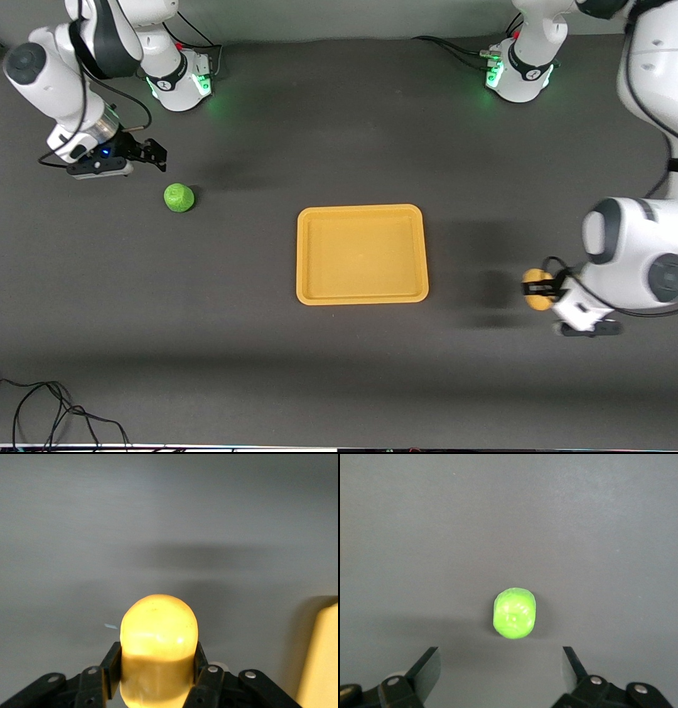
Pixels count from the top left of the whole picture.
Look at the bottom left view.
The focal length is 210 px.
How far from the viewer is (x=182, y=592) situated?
0.270 m

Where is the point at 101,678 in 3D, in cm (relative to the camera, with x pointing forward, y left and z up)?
(10.9, 3.7, -5.1)

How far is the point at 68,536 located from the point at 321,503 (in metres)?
0.308

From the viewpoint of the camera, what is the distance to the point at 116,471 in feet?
0.731

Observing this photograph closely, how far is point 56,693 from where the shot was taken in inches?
4.05

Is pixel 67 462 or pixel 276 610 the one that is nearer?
pixel 67 462

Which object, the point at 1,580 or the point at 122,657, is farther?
the point at 1,580

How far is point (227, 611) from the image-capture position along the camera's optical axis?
28.3 centimetres

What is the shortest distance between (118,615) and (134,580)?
2.09 inches

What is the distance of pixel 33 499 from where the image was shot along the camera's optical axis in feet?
0.736

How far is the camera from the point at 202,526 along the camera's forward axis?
24.7 cm

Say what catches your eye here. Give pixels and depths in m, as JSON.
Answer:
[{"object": "potato", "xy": [158, 649], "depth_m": 0.132}]

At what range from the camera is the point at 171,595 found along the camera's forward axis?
0.269 m

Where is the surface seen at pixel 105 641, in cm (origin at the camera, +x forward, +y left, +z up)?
(28.2, 9.0, -8.1)

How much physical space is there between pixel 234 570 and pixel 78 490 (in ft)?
0.681

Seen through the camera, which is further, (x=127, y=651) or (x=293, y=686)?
(x=293, y=686)

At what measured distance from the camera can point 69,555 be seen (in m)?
0.245

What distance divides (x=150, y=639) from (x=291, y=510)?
0.774ft
